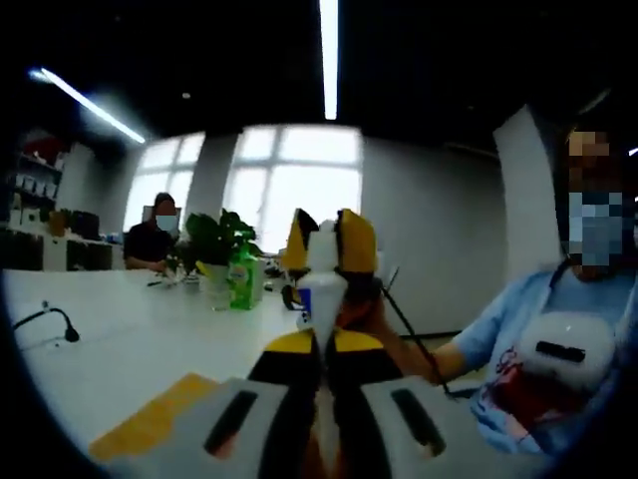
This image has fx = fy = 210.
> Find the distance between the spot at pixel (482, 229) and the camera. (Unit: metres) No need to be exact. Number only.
2.3
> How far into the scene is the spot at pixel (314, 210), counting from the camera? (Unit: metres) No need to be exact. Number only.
2.5
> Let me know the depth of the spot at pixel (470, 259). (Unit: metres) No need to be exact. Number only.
2.3
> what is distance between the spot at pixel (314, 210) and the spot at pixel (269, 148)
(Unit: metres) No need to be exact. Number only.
1.1
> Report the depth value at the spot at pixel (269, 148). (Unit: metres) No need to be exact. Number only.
2.6
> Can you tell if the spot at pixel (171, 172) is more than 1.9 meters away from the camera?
yep
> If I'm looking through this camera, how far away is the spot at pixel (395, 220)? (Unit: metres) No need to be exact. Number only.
2.4
